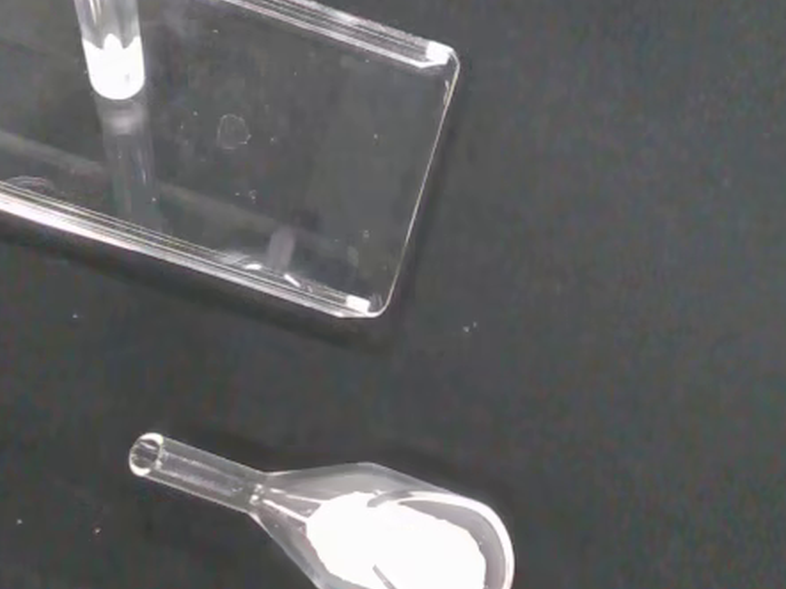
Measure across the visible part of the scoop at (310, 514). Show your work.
Real size ≈ 11.0 cm
Endpoints: (132, 449), (510, 588)
Size in the image = √((510 − 132)² + (588 − 449)²) = 403 px
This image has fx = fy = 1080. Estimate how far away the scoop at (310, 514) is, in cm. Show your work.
Distance from the camera = focal length × real size / size in the image = 1080 × 11.0 / 403 = 29.5 cm
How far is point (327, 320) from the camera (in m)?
0.32
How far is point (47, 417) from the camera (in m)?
0.30
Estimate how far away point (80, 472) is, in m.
0.30
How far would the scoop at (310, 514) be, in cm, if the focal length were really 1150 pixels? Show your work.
Distance from the camera = focal length × real size / size in the image = 1150 × 11.0 / 403 = 31.4 cm
